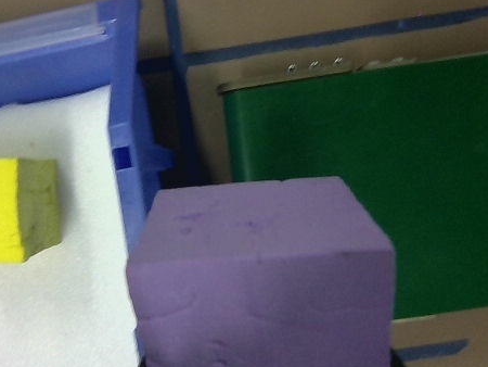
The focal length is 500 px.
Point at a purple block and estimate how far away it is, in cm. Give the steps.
Pixel: (262, 280)
Opposite edges: (133, 305), (393, 305)
Size in the image = 393 - 133 = 260 px
Real size: about 5.5 cm
Depth = focal length * real size / size in the image = 500 * 5.5 / 260 = 10.6 cm
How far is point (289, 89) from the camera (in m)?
0.30
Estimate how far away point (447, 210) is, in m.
0.30
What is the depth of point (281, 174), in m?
0.30
